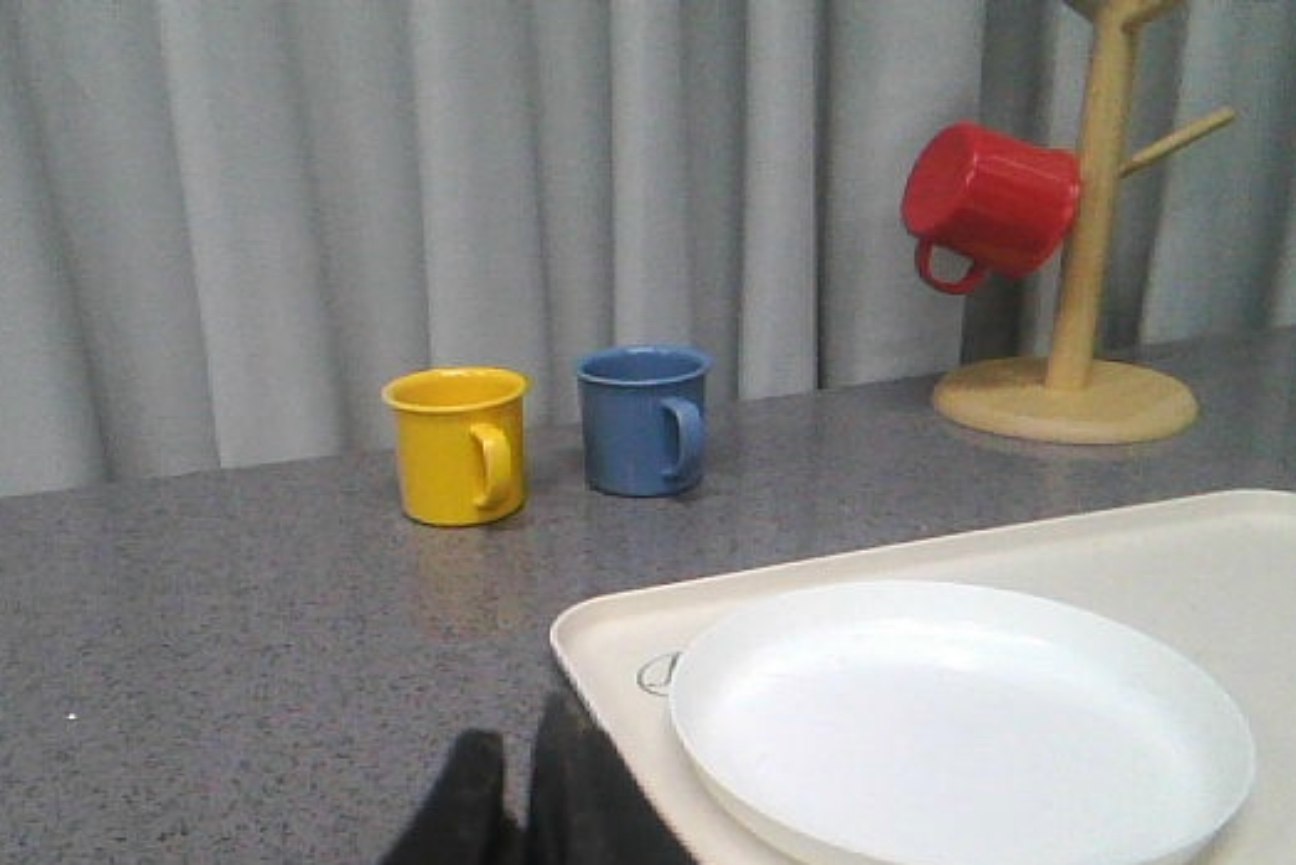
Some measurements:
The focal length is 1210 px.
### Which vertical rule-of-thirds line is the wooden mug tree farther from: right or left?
left

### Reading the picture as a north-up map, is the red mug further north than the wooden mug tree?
yes

